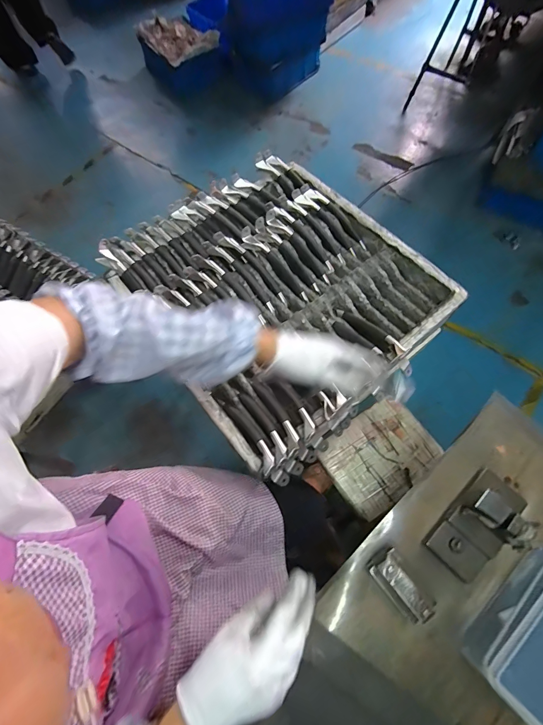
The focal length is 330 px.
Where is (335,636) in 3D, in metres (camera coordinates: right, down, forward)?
(0.079, 0.340, 0.409)

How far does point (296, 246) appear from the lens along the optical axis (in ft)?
2.48

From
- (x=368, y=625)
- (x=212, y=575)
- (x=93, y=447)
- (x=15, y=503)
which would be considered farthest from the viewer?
(x=93, y=447)

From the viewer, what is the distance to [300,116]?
214.3 cm

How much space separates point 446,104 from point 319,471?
8.217 feet

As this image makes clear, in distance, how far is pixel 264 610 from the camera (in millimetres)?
328

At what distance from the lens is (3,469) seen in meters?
0.22

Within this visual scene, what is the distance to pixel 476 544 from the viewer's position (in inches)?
15.95

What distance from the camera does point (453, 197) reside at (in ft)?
5.84

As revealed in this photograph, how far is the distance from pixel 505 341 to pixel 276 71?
217.3 cm

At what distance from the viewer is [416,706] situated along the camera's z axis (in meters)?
0.37

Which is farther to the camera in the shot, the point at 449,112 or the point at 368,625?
the point at 449,112

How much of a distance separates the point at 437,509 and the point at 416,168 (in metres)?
2.04

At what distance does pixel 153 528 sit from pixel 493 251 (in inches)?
74.23

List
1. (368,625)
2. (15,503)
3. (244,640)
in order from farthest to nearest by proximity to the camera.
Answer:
(368,625), (244,640), (15,503)

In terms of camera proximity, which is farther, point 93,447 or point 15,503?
point 93,447

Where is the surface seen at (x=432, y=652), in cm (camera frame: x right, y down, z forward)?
(18.9, 34.2, 38.9)

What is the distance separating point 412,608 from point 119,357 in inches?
17.55

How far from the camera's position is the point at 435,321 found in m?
0.65

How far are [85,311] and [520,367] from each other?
61.95 inches

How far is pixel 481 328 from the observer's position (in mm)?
1471

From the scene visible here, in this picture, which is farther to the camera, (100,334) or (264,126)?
(264,126)

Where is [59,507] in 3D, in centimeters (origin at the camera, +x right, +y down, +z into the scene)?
(-17.5, 12.0, 26.9)
